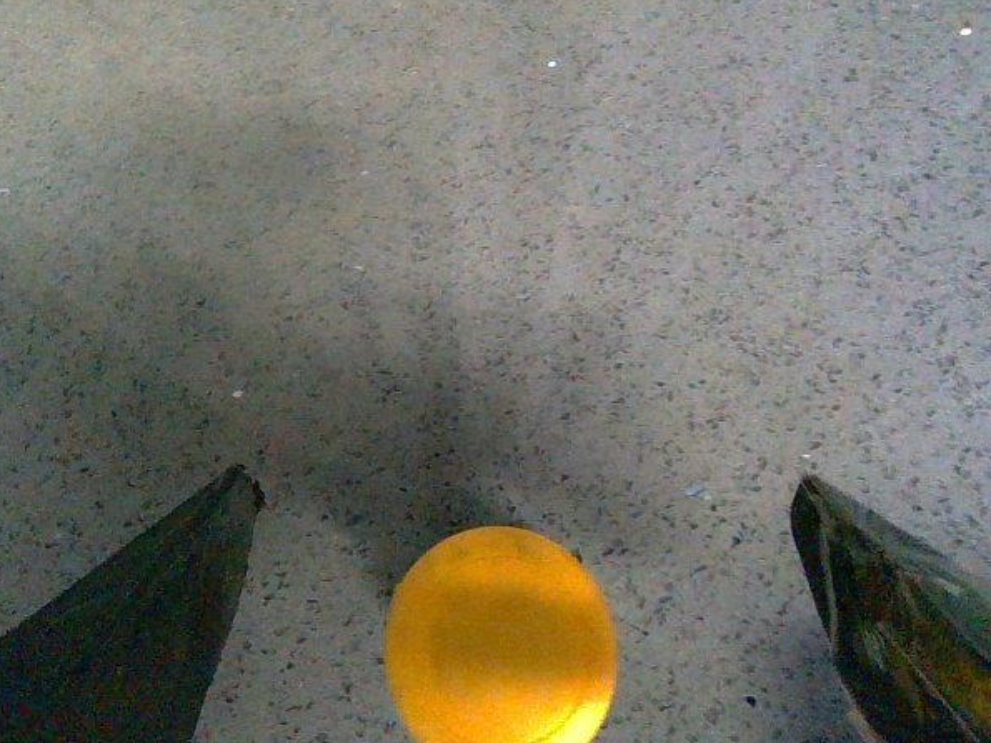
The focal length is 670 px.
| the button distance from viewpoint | 10 centimeters |
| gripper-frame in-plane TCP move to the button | left 0 centimeters, then down 2 centimeters |
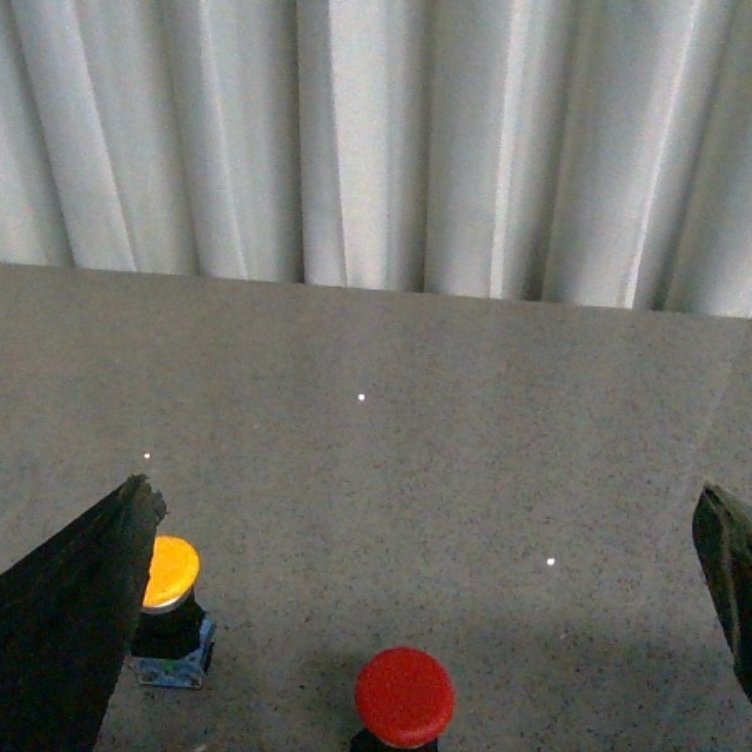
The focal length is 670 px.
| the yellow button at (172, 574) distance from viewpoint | 30 centimeters |
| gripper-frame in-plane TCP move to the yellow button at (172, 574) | left 9 centimeters, then down 17 centimeters |
